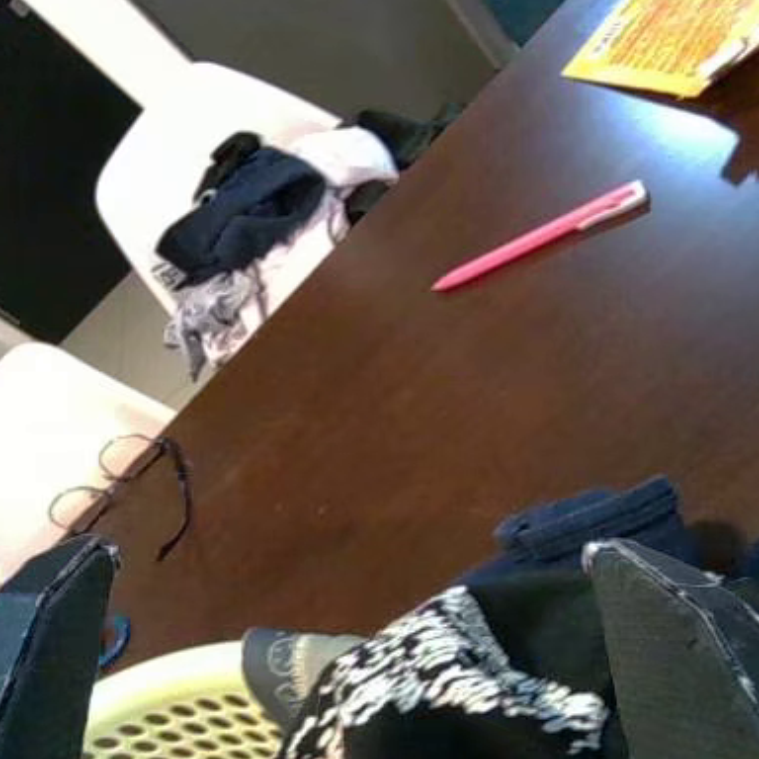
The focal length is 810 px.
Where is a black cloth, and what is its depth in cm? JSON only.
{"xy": [252, 214], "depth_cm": 86.9}
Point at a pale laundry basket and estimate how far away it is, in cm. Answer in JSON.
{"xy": [180, 742], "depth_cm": 33.4}
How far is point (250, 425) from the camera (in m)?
0.580
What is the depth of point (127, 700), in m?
0.327
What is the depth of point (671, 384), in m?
0.343
